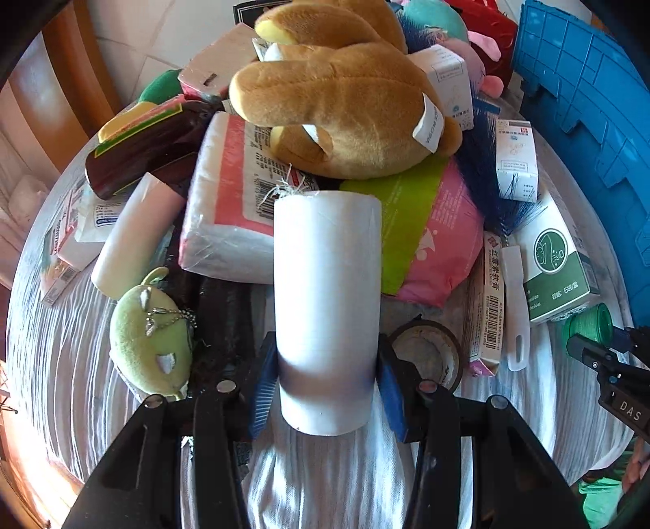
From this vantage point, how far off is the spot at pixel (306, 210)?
The spot at pixel (306, 210) sits about 85 mm away.

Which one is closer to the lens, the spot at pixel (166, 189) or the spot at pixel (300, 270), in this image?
Pretty sure it's the spot at pixel (300, 270).

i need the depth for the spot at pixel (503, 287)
140 mm.

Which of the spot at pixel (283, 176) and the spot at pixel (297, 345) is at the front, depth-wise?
I'd say the spot at pixel (297, 345).

